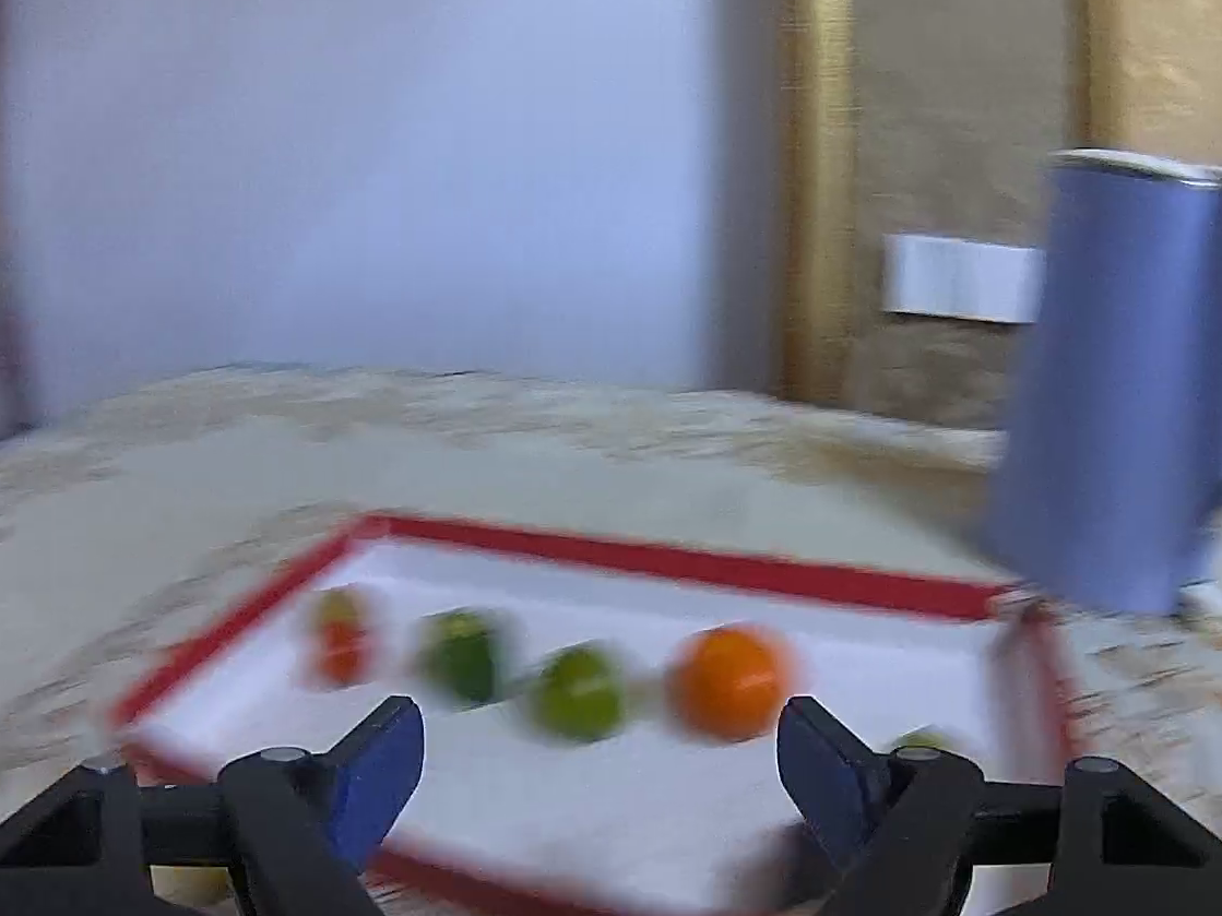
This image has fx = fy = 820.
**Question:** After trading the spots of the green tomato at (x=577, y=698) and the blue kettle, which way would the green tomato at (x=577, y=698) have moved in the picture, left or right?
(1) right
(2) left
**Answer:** 1

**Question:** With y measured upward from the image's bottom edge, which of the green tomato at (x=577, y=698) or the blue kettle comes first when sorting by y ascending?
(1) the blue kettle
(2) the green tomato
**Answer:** 2

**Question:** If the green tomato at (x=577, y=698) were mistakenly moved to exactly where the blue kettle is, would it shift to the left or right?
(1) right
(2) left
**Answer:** 1

